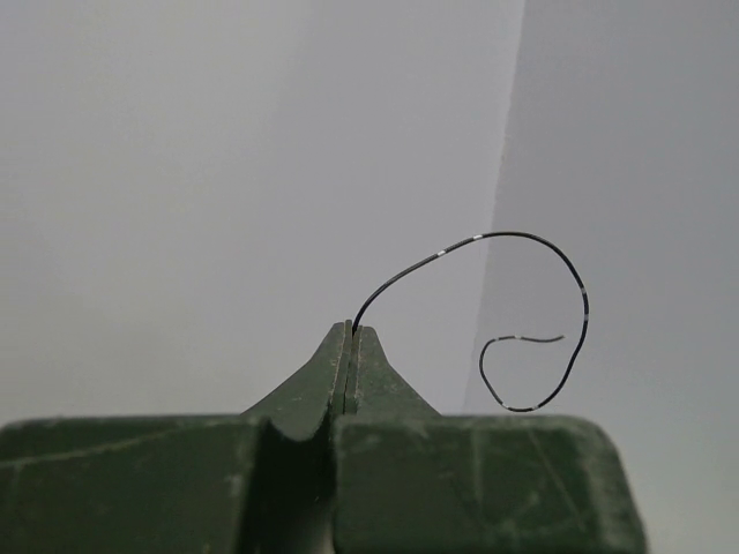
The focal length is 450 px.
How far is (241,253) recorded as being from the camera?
0.357 metres

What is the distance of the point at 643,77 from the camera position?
1.376ft

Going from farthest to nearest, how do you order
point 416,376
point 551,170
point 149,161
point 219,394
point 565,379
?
point 565,379 > point 416,376 > point 551,170 > point 219,394 > point 149,161

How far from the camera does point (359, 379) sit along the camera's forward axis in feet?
0.314

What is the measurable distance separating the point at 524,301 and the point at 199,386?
1.382 feet

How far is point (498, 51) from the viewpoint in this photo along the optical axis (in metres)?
0.437

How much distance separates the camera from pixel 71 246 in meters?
0.313

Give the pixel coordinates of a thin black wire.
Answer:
(531, 236)

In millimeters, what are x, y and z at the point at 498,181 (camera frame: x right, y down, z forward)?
(151, -122, 543)

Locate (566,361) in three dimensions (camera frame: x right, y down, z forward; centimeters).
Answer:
(26.2, 10.6, 60.9)

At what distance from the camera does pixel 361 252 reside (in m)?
0.409

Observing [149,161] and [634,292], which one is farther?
[634,292]

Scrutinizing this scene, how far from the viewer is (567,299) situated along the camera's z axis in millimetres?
570

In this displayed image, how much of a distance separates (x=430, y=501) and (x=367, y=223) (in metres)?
0.379

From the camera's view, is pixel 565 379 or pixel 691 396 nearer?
pixel 691 396

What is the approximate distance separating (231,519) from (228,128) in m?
0.322

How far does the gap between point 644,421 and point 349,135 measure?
1.712 ft

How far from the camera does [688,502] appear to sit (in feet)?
1.928
